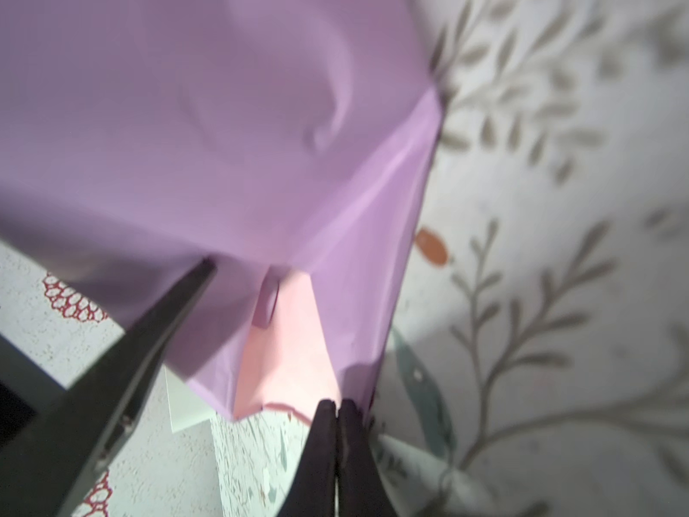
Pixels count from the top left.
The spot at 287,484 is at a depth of 17.2 centimeters.
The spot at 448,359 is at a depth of 6.2 centimeters.
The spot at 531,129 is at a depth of 4.4 centimeters.
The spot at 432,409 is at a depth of 6.7 centimeters.
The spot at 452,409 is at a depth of 6.2 centimeters.
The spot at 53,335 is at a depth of 52.8 centimeters.
